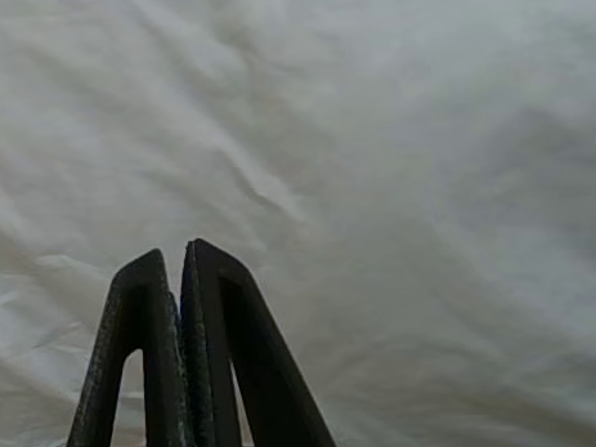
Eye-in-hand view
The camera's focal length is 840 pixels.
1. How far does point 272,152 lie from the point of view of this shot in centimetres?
56.2
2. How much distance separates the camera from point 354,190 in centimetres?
56.5
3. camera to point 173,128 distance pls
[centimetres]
55.6
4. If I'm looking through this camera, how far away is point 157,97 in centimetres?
55.2
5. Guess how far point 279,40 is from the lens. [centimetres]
55.0
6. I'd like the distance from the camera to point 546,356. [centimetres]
61.6
